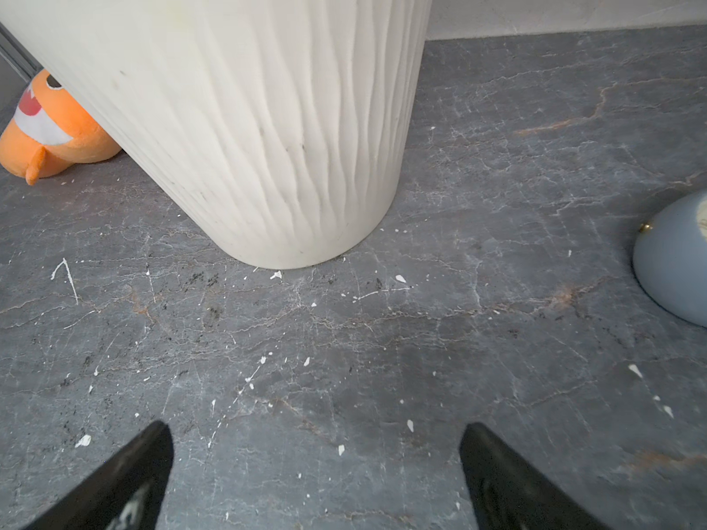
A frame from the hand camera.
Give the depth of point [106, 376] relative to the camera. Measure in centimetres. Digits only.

23.5

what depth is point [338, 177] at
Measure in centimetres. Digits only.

18.8

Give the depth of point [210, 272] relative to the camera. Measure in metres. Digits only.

0.275

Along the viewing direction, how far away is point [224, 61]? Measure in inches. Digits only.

4.2

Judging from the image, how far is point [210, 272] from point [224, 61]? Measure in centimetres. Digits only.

20.7

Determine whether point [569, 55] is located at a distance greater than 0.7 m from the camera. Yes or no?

No.

